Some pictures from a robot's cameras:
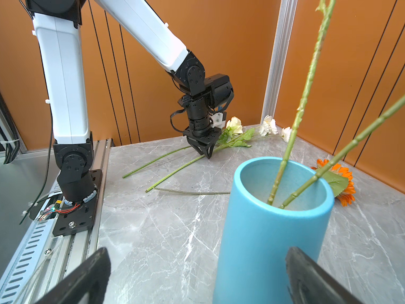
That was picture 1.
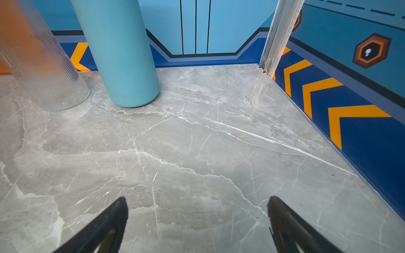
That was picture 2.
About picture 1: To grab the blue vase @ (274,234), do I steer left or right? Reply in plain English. Going by the photo, right.
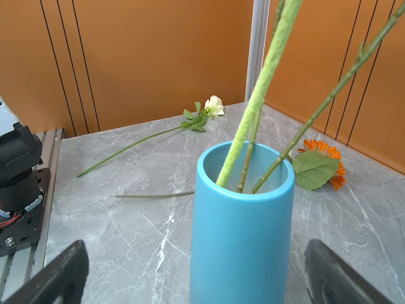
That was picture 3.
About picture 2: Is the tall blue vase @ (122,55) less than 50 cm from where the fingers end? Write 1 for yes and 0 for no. 1
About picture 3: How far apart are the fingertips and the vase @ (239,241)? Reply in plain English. roughly 6.3 cm
